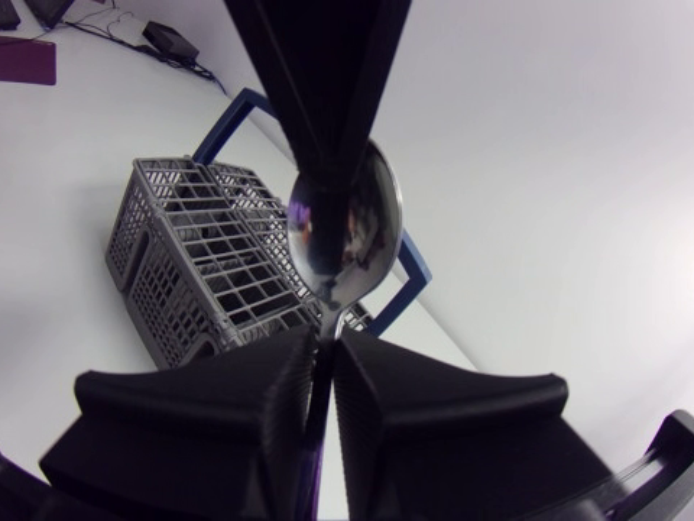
Between the surface at (194, 265) and the surface at (550, 142), how far is it?
A. 0.678 meters
B. 1.022 meters
A. 0.678 meters
Between the surface at (190, 128) and the surface at (427, 274), which is at greater depth?
A. the surface at (427, 274)
B. the surface at (190, 128)
B. the surface at (190, 128)
Please identify which of the surface at (550, 142) and the surface at (194, 265) is nearest the camera.
A. the surface at (550, 142)
B. the surface at (194, 265)
B. the surface at (194, 265)
